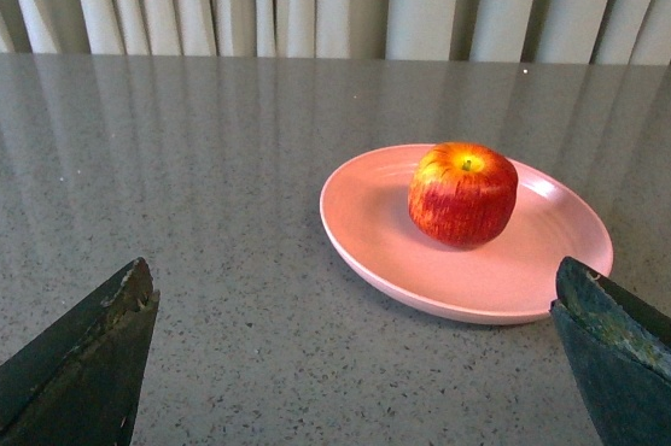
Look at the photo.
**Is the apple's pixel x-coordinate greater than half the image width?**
yes

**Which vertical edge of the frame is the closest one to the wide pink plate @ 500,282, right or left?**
right

